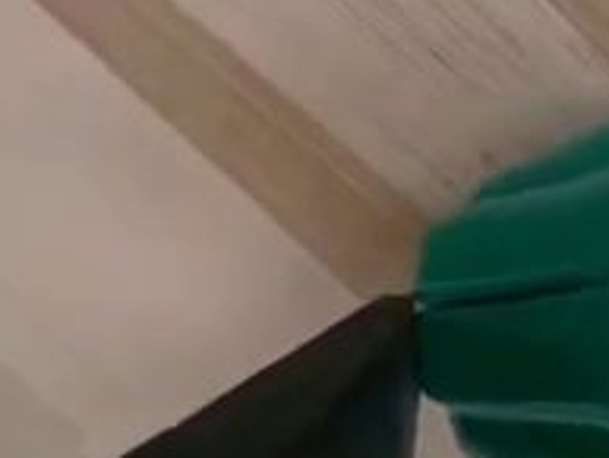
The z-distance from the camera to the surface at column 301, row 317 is 0.137 m.
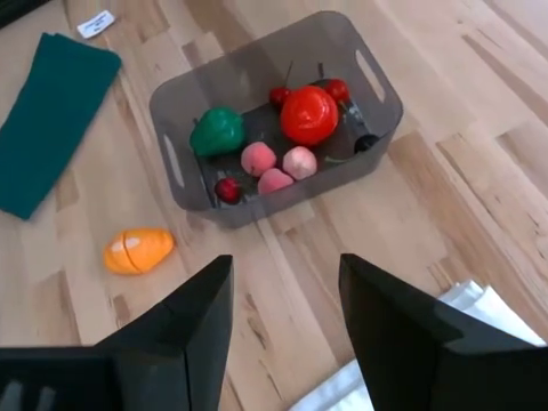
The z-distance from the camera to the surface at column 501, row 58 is 0.378 m.
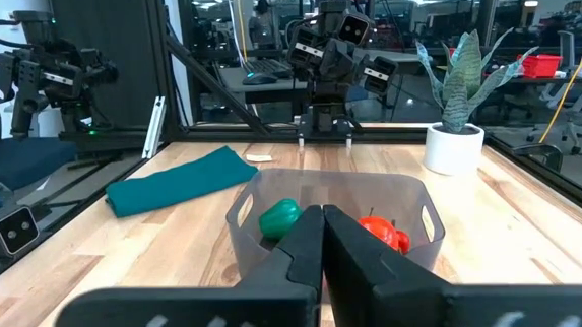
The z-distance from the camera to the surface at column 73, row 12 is 1.896 m.
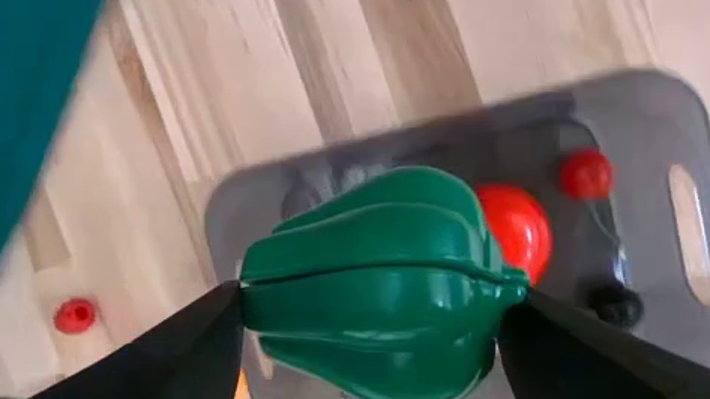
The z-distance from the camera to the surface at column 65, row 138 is 0.296 m.
